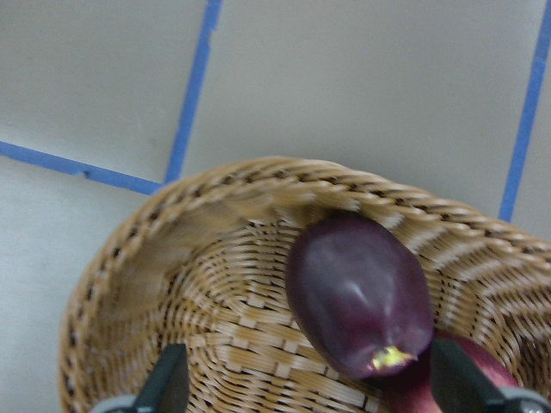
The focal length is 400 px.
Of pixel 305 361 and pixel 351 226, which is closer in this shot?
pixel 351 226

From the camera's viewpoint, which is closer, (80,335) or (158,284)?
(80,335)

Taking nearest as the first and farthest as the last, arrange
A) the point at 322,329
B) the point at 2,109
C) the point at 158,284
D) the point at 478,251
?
the point at 322,329 < the point at 478,251 < the point at 158,284 < the point at 2,109

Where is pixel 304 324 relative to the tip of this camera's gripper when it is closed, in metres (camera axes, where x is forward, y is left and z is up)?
(0.057, -0.003, -0.007)

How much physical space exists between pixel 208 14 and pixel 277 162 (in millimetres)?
139

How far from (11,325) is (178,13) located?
247 millimetres

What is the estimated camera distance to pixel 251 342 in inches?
10.37

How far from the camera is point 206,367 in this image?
0.260 m

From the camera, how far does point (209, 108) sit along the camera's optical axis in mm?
279

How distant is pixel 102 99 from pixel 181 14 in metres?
0.080

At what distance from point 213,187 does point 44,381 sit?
0.657 ft

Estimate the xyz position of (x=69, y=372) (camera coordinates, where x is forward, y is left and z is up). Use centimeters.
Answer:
(20.9, 10.9, -8.7)

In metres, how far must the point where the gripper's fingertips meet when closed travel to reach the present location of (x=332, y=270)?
0.053

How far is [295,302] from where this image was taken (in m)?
0.220

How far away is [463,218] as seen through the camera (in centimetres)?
21.1

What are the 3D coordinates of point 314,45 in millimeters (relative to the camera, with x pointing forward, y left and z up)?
(280, -26, 113)

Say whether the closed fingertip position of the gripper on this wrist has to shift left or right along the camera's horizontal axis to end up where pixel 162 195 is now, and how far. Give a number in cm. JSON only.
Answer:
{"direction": "left", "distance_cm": 7.1}

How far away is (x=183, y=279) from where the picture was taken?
0.845 ft

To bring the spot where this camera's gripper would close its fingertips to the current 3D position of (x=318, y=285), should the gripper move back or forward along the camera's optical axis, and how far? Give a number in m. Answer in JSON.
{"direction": "forward", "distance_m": 0.046}

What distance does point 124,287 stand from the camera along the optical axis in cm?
22.3

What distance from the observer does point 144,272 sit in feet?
0.763

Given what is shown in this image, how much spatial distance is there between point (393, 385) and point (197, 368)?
0.123m

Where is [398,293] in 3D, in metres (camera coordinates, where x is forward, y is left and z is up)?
(0.198, -0.060, -0.043)

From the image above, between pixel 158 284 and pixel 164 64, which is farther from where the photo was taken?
pixel 164 64

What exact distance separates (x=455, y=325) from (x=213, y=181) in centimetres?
18.7

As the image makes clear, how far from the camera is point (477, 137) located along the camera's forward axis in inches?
11.21

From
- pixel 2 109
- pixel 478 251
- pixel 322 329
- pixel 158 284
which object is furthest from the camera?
pixel 2 109
